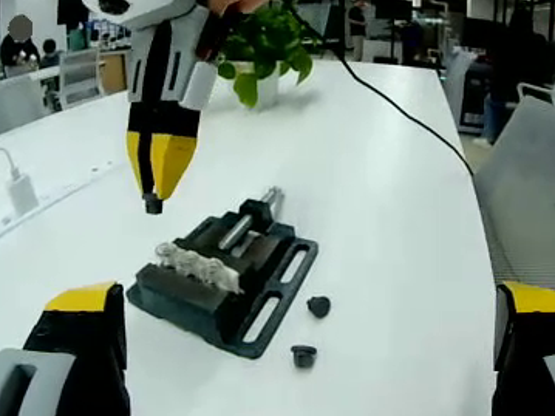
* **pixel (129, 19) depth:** 182 mm
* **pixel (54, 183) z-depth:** 473 mm
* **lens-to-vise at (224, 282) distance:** 247 mm
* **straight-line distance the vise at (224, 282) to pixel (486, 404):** 217 mm
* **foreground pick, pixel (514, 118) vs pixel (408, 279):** Pixel (408, 279)
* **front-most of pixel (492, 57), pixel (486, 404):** Pixel (486, 404)
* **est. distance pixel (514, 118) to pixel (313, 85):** 820 mm
